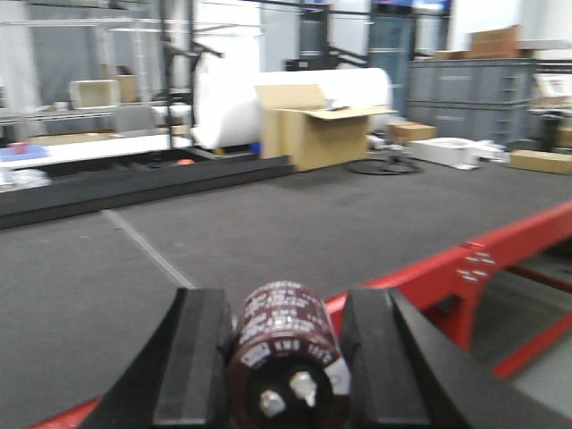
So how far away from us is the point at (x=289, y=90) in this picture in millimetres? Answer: Looks like 1785 millimetres.
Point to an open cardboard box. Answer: (x=313, y=134)
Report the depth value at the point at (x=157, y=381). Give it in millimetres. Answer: The depth is 82 millimetres.
